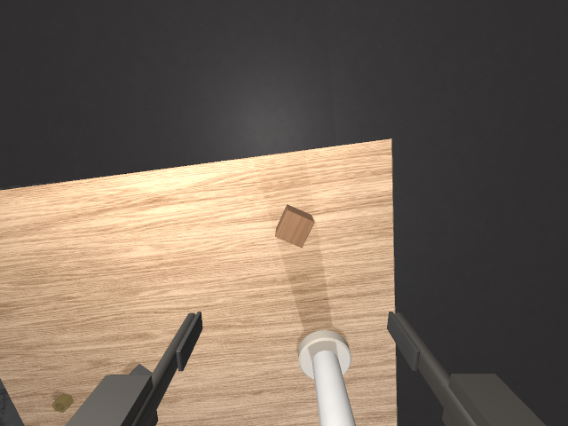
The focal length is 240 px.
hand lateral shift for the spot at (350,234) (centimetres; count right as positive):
+9.8
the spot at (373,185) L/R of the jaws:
right
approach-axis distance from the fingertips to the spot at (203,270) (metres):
0.247
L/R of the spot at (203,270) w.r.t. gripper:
left
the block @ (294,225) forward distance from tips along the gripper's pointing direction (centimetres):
20.4
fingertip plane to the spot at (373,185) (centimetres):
24.3
